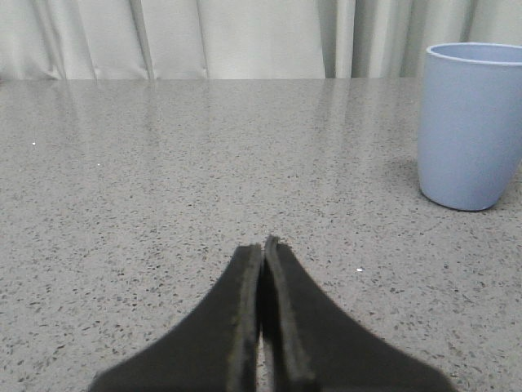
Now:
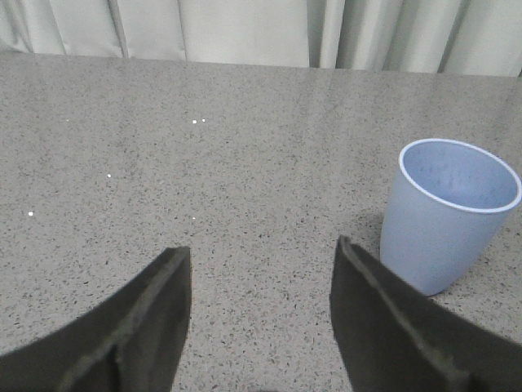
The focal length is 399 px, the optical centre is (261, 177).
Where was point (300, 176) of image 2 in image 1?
[325, 139]
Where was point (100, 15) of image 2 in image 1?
[129, 39]
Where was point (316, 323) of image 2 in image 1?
[356, 233]
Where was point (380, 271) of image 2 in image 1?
on the gripper
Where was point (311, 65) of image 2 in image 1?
[328, 76]
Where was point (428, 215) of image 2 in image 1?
[465, 83]
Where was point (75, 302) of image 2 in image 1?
[95, 223]
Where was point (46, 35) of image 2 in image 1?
[79, 62]
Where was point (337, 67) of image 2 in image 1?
[353, 76]
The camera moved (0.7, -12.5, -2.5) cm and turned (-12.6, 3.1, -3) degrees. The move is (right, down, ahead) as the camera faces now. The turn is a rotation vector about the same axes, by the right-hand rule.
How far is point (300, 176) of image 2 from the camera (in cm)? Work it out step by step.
Match in image 1: (325, 139)
Lens distortion: small
Corrected for the turn = (325, 139) rotated by (12.6, -3.1, 3) degrees = (310, 51)
Parallax in y = 51 - 176 = -125 px
Pixels from centre = 51 - 177 = -126 px
Depth = (focal length * move down - pixels from centre * move ahead) / parallax = (399 * (-12.5) - (-126) * (-2.5)) / (-125) = (-4987.5 - 315) / (-125) = -5302.5 / (-125) = 42.4 cm
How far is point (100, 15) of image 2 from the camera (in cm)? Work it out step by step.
Match in image 1: (129, 39)
Lens distortion: small
Corrected for the turn = (129, 39) rotated by (12.6, -3.1, 3) degrees = (99, -82)
Parallax in y = -82 - 15 = -97 px
Pixels from centre = -82 - 177 = -259 px
Depth = (focal length * move down - pixels from centre * move ahead) / parallax = (399 * (-12.5) - (-259) * (-2.5)) / (-97) = (-4987.5 - 647.5) / (-97) = -5635 / (-97) = 58.1 cm
